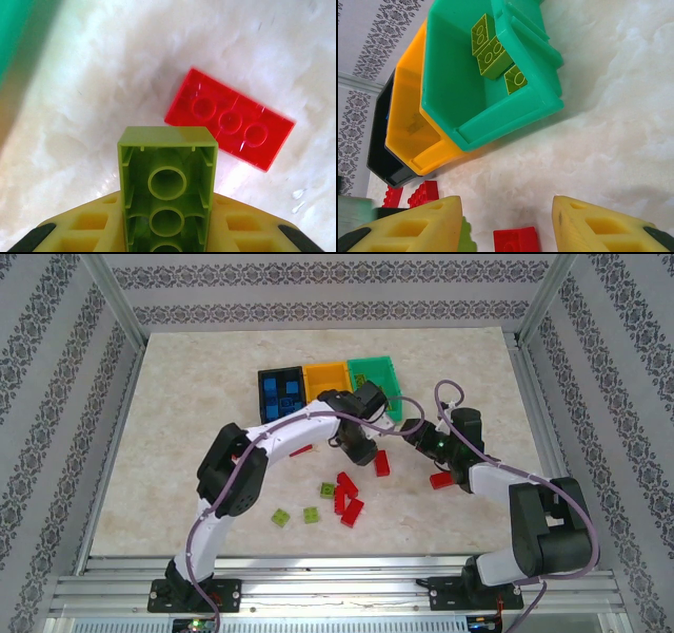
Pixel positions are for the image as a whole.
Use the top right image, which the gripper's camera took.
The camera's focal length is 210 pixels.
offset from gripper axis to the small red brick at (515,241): Right: 0.007 m / down: 0.078 m
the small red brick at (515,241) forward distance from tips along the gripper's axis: 0.038 m
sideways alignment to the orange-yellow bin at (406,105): Left: 0.152 m
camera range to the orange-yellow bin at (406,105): 0.315 m
